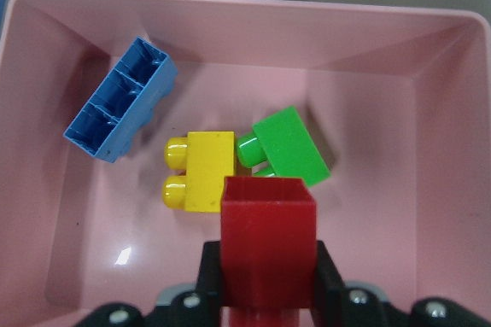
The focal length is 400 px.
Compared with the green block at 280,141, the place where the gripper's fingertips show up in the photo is lower.
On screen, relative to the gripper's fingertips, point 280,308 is lower.
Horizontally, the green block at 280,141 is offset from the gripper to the right.
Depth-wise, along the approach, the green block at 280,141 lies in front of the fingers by 15.6 centimetres.
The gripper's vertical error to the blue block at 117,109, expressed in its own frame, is 4.9 centimetres up.
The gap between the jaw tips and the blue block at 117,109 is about 21.5 centimetres.
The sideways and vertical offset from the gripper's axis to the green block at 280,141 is 2.4 centimetres right and 2.6 centimetres up.
